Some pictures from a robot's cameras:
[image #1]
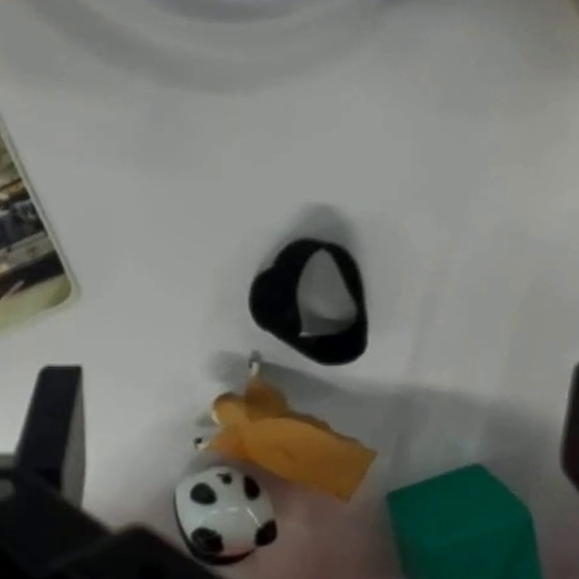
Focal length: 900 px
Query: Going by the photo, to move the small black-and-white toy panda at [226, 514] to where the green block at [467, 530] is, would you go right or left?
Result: right
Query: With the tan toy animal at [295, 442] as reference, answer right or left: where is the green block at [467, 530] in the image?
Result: right
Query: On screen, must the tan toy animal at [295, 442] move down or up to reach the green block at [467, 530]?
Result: down
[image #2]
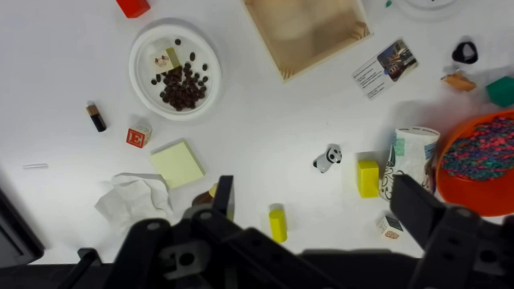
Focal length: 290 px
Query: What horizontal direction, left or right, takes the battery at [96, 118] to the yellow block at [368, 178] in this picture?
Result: right
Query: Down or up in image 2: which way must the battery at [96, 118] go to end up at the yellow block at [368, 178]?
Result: down
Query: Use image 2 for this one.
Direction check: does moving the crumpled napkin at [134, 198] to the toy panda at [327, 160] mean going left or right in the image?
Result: right
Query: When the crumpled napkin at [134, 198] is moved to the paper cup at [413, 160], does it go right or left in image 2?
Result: right
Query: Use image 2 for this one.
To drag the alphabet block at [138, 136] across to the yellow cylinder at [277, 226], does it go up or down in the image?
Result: down
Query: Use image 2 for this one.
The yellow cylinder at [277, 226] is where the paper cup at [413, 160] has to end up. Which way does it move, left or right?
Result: left
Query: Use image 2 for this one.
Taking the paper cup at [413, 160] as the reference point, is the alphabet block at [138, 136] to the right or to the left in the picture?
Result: left
